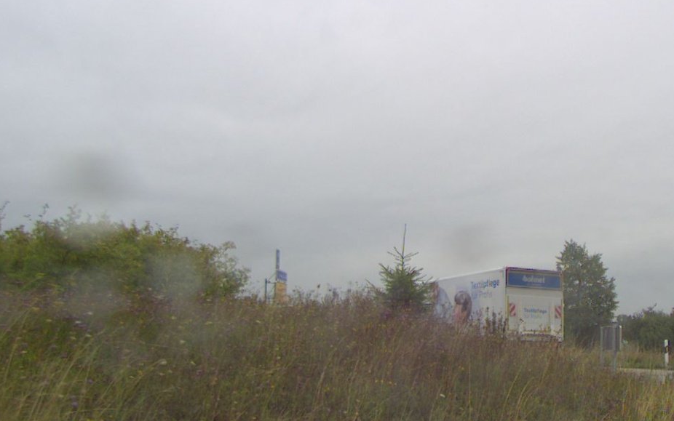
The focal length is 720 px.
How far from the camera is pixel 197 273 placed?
13.0m

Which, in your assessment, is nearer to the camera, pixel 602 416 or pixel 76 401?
pixel 76 401

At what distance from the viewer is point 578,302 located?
35864 millimetres

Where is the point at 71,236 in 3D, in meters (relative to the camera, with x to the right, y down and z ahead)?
(-3.82, 0.41, 11.21)

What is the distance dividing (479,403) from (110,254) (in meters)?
7.82

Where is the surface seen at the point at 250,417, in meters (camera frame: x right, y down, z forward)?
(-0.64, 1.48, 5.36)

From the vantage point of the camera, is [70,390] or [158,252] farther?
[158,252]

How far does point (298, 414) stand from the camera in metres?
5.34

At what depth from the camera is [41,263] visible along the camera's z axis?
36.4ft

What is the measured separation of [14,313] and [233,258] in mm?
6868

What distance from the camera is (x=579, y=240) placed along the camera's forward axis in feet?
123

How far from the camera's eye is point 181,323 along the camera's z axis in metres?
7.57

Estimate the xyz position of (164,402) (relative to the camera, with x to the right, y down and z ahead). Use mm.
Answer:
(-1396, 1513, 5982)

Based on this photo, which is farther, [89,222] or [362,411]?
[89,222]

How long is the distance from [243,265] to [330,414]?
906cm

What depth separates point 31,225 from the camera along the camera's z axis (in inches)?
508

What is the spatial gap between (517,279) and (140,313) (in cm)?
1853

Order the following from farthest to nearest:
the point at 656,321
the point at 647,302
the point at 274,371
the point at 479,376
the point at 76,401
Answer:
the point at 647,302 > the point at 656,321 > the point at 479,376 > the point at 274,371 > the point at 76,401

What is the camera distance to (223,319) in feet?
25.2

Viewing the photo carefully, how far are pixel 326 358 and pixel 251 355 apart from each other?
4.13 ft

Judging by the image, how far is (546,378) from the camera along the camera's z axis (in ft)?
29.7

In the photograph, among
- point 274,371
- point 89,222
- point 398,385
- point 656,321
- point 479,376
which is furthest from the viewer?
point 656,321

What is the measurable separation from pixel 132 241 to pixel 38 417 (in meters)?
9.29
